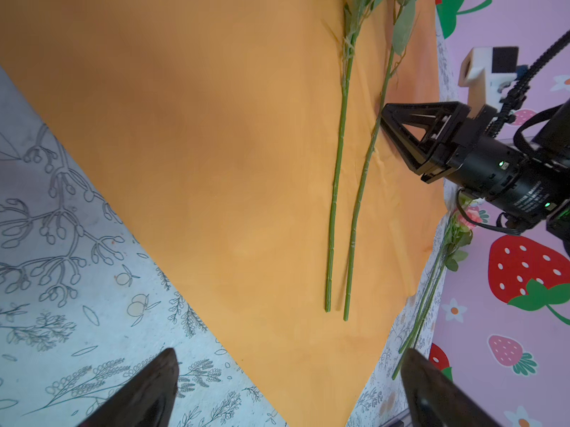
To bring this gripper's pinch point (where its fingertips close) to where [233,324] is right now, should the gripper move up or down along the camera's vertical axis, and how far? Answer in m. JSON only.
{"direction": "down", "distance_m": 0.032}

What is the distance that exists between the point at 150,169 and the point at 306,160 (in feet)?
0.451

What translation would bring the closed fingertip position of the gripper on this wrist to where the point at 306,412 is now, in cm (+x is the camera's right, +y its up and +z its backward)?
(2.4, -16.4, -17.9)

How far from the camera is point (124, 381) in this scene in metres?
0.147

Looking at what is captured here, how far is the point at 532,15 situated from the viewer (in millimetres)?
425

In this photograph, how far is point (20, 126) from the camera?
11.2cm

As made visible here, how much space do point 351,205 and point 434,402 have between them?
0.789ft

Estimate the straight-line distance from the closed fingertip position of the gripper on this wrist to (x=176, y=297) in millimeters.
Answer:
105

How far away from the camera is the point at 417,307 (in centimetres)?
52.6

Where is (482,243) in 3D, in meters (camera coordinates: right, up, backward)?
(0.585, -0.085, -0.685)

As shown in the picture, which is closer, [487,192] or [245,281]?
[245,281]

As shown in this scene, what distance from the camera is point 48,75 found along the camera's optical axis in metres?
0.117

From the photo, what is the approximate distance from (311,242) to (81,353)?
19.1 centimetres

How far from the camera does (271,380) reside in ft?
0.758

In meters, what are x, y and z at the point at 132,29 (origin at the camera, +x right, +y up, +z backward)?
(-0.083, 0.094, -0.136)

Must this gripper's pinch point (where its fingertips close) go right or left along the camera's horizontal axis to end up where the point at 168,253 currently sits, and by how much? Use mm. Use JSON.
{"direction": "left", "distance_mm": 78}

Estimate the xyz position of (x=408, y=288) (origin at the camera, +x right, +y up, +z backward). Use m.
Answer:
(0.232, -0.132, -0.434)

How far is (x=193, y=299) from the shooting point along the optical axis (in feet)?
0.563

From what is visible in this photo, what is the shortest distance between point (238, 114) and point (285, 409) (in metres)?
0.276

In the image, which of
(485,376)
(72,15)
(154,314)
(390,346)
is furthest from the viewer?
(485,376)

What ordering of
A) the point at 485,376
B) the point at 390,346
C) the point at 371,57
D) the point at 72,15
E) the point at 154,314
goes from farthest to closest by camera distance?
the point at 485,376, the point at 390,346, the point at 371,57, the point at 154,314, the point at 72,15

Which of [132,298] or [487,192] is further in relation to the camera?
[487,192]

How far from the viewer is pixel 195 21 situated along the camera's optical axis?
0.517 feet

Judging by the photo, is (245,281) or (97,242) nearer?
(97,242)

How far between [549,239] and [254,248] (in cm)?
80.5

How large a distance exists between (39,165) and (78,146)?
0.69 inches

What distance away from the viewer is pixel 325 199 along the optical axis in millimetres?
261
